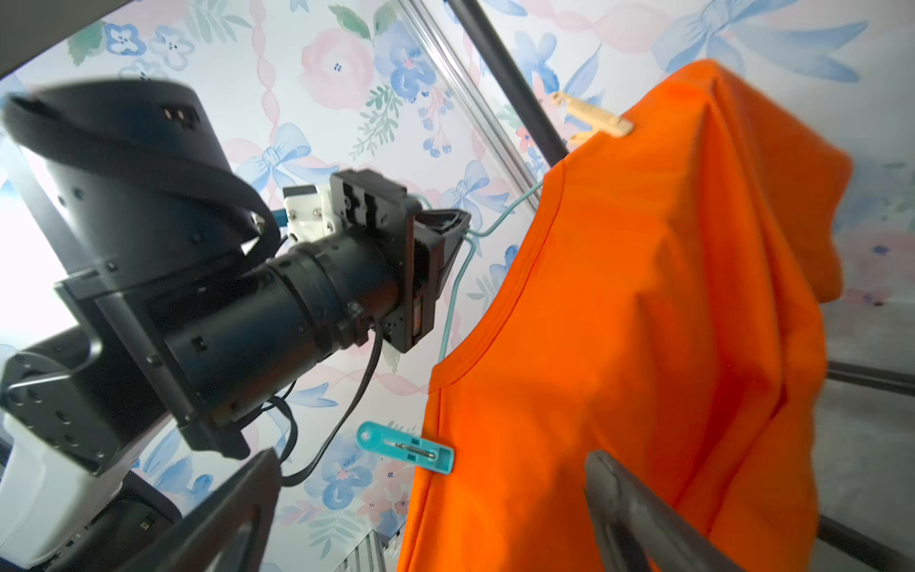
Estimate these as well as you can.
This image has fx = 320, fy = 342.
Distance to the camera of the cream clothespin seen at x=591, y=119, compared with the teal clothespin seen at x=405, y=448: farther.
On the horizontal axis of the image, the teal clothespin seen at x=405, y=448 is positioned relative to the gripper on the left.
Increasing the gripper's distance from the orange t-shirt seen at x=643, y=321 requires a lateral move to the left.
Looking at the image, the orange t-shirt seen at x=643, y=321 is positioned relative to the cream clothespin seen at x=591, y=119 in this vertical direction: down.
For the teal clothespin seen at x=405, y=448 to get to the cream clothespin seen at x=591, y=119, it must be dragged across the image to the right.
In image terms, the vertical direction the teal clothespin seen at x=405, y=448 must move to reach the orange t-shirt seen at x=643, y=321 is up.
